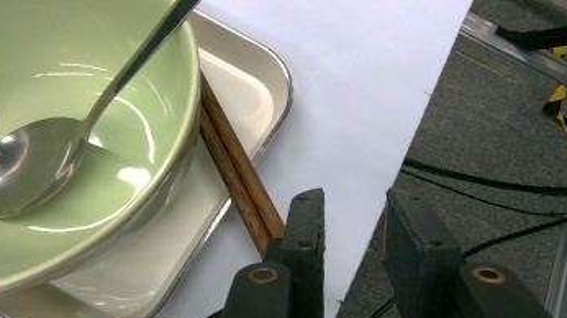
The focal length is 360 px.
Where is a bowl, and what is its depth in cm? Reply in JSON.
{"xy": [56, 45], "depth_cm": 14.2}
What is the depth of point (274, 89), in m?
0.180
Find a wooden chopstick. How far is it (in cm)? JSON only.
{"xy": [249, 197], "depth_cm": 14.8}
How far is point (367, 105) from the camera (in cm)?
19.3
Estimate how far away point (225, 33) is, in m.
0.174
